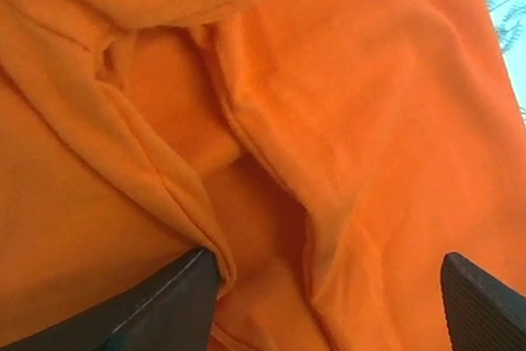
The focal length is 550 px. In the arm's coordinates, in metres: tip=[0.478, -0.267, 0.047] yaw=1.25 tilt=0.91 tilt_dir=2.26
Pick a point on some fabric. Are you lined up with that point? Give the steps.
Fabric: pixel (163, 57)
Going straight down, the gripper lands at: (297, 251)
Offset right in the image ≈ -0.035 m
Offset up in the image ≈ 0.054 m
Image right, in the arm's axes = (cos(yaw), sin(yaw)) = (cos(1.25), sin(1.25)) = (0.315, 0.949)
Image up, in the arm's axes = (-sin(yaw), cos(yaw)) = (-0.949, 0.315)
Move = offset right × image right + offset up × image up = -0.035 × (0.315, 0.949) + 0.054 × (-0.949, 0.315) = (-0.062, -0.016) m
Goal = tip + move = (0.478, -0.267) + (-0.062, -0.016) = (0.416, -0.283) m
Distance to move = √((-0.062)² + (-0.016)²) = 0.064 m
Lined up (within 0.02 m)? 0.064 ≥ 0.02, so no
